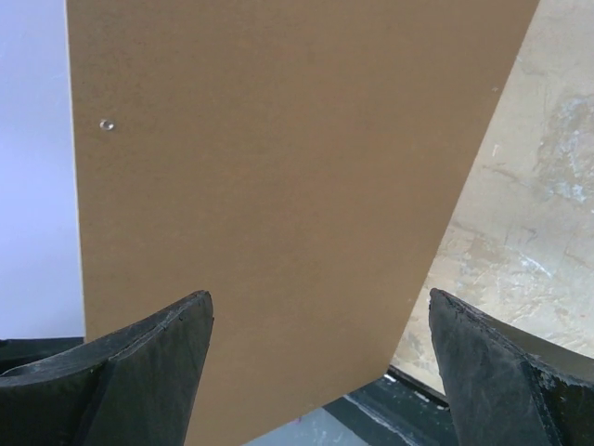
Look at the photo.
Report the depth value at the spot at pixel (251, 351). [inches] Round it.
about 11 in

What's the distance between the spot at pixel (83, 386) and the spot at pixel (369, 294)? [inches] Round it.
about 12 in

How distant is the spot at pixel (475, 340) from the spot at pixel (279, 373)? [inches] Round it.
about 10 in

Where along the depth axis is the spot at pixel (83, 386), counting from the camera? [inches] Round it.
about 3 in

